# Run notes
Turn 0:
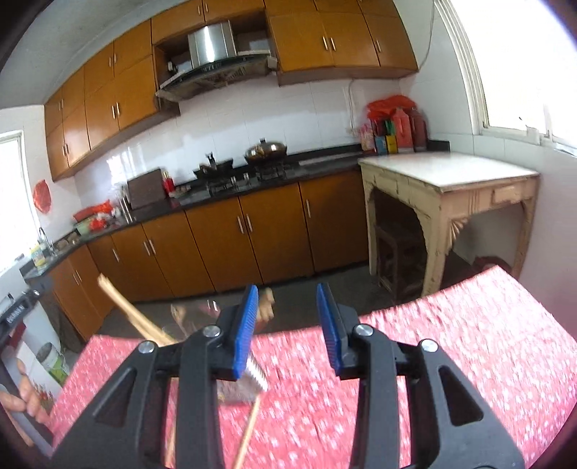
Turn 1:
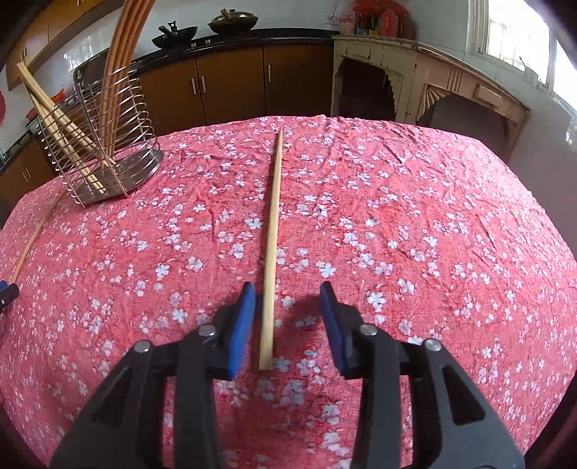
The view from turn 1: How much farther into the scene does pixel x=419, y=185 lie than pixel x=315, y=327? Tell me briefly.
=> 88mm, approximately.
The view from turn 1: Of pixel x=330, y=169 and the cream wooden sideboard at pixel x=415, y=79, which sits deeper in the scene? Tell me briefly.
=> Probably the cream wooden sideboard at pixel x=415, y=79.
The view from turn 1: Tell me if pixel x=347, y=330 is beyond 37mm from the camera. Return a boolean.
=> true
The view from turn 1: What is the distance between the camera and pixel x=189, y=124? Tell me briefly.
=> Roughly 1143mm.
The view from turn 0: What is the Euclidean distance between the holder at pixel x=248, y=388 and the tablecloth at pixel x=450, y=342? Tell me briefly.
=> Roughly 362mm.
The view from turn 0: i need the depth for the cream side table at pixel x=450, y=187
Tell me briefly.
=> Close to 513mm.
